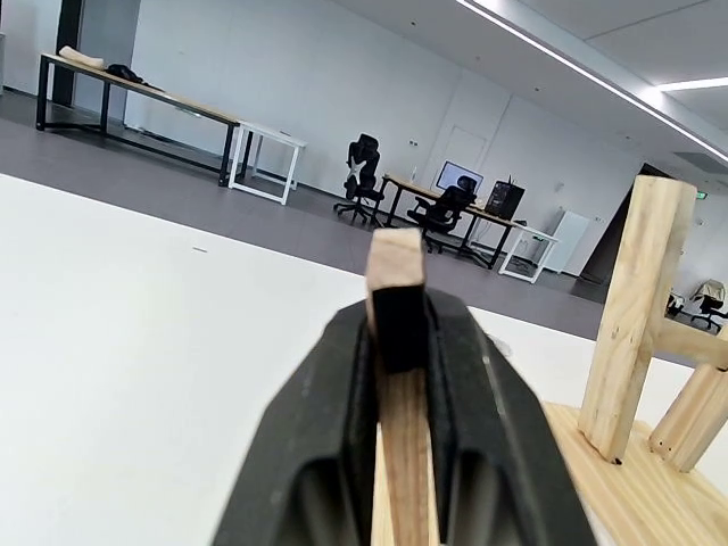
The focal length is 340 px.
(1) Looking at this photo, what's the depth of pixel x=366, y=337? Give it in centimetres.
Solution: Roughly 7.6 cm.
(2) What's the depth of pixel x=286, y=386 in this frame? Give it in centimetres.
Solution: Roughly 6.6 cm.
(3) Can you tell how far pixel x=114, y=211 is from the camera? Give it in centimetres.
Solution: Roughly 47.3 cm.
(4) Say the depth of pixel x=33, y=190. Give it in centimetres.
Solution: Roughly 44.1 cm.
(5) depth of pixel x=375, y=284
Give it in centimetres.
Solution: Roughly 7.3 cm.
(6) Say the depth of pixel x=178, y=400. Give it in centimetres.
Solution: Roughly 23.4 cm.
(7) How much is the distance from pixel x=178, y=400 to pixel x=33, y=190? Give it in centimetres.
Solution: Roughly 42.8 cm.
